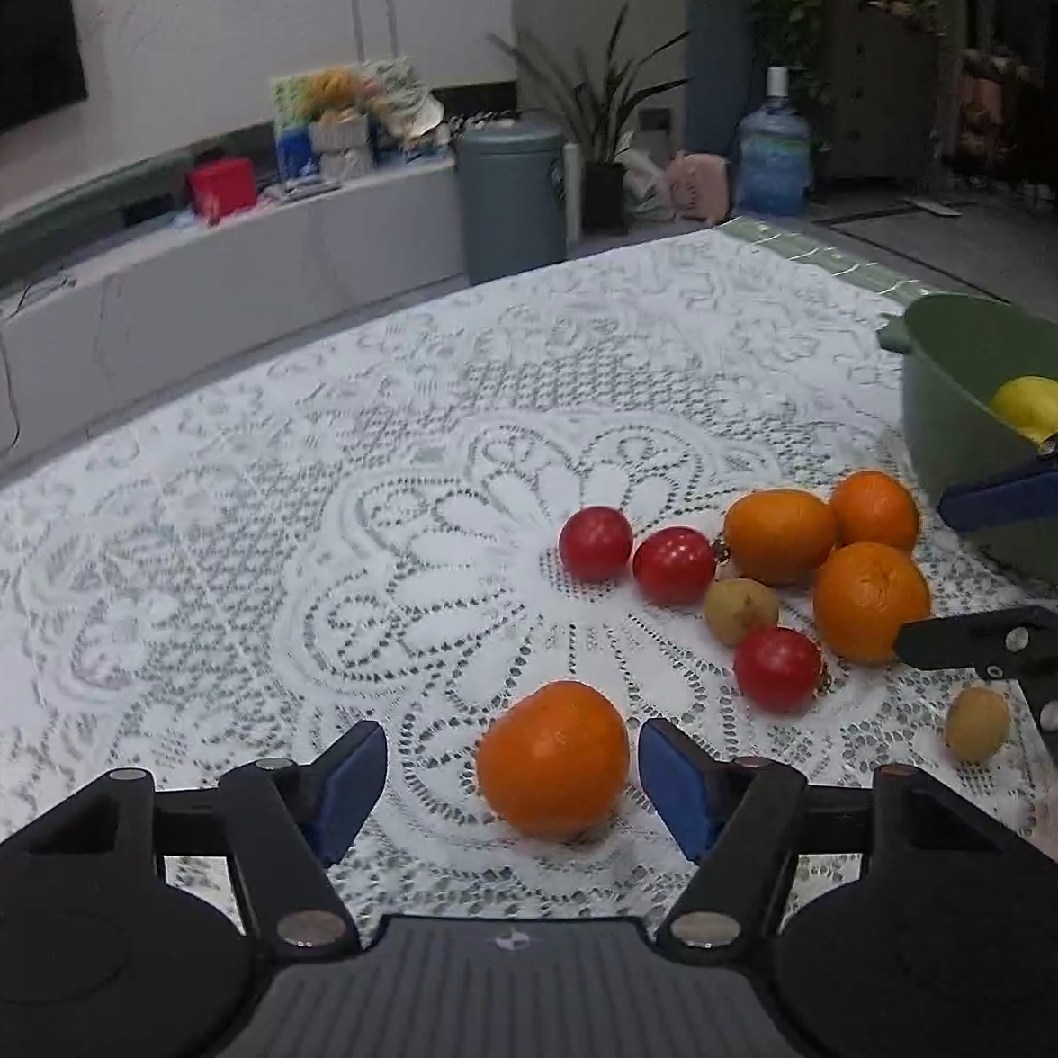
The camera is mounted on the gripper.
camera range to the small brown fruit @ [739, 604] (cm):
23.1
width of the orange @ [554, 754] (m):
0.044
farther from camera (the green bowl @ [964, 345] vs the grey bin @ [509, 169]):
grey bin
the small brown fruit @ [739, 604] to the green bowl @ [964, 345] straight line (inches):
10.2
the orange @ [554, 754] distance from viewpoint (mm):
176
